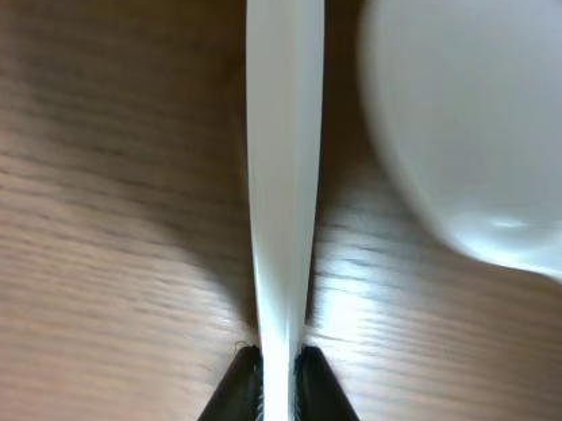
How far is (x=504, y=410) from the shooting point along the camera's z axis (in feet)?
0.394

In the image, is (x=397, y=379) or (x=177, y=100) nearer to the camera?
(x=177, y=100)

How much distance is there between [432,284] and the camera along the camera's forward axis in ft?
0.313

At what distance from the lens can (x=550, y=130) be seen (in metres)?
0.074

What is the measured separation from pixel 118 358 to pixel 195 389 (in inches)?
0.87

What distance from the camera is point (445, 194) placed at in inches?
3.21

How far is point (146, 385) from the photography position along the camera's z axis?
11.6 cm

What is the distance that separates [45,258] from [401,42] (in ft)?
0.268

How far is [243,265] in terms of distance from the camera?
93 mm

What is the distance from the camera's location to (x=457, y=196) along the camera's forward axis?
0.082m

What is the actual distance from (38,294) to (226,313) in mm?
43

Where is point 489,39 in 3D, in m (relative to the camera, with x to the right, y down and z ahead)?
(0.031, -0.026, 0.066)

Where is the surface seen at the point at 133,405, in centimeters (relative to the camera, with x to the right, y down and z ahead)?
(-4.1, 5.4, 12.1)

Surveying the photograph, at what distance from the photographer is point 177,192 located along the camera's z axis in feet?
0.274

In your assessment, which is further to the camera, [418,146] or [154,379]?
[154,379]

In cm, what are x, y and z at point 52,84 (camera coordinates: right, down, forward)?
(-3.8, -2.1, 7.3)

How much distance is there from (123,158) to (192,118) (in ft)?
0.052

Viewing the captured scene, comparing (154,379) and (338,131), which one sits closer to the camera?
(338,131)

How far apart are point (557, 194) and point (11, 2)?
9.7 centimetres

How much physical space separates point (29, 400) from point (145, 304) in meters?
0.055

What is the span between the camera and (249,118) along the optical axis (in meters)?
0.074
